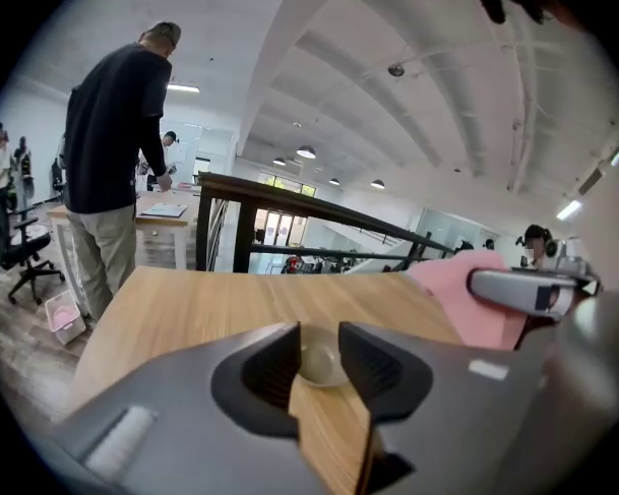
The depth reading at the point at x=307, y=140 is 6.04 m.
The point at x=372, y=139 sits 4.63 m from the camera.
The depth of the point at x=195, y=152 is 3.74 m.
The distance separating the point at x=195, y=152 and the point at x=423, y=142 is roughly 7.24 m.
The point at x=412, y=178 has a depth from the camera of 5.54 m.
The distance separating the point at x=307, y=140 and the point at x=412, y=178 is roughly 4.88 m.
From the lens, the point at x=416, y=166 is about 5.30 m away.
